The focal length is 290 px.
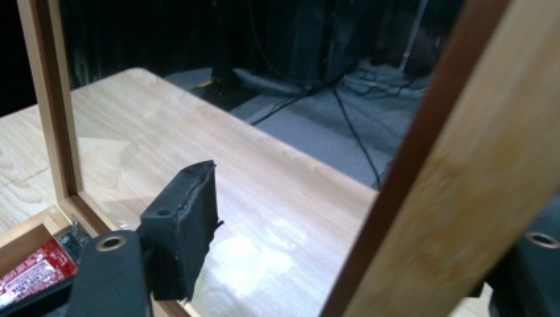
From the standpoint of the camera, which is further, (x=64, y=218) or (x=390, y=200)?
(x=64, y=218)

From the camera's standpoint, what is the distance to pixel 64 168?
0.636 feet

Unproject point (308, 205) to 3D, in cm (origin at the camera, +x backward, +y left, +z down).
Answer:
(-31.0, -3.2, 5.0)

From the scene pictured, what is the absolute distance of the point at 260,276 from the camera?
0.252 metres

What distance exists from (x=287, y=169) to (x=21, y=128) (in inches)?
14.57

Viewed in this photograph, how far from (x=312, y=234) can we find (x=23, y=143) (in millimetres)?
388

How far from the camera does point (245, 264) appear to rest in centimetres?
26.0

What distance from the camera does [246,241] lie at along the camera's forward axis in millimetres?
277

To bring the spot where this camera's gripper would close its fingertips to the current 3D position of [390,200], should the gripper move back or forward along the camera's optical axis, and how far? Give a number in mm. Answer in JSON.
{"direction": "back", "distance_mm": 31}

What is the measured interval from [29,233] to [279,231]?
196 mm

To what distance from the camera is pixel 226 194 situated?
31.7 cm

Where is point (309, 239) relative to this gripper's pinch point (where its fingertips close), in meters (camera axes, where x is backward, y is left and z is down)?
(-0.168, -0.021, 0.070)

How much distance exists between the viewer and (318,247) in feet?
0.900

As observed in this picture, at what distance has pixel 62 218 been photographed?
20.3 centimetres

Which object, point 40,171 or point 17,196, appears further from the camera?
point 40,171

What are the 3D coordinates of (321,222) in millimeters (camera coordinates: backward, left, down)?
(-295, -44, 65)

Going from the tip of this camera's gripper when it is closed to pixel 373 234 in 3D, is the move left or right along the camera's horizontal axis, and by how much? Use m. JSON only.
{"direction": "right", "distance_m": 0.019}

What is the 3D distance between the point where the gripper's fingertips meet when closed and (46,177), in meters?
0.351

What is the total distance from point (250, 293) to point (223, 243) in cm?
5.5

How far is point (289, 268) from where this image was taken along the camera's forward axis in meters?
0.258

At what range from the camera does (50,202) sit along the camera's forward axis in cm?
30.2

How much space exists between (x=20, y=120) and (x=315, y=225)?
1.431 ft

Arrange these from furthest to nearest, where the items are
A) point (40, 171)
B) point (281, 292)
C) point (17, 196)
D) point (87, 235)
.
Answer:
point (40, 171) > point (17, 196) > point (281, 292) > point (87, 235)

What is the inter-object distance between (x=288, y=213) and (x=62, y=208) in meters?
0.194

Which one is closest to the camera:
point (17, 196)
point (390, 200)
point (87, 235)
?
point (390, 200)

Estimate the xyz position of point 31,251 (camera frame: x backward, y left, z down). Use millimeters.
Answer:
(-204, 177, 66)
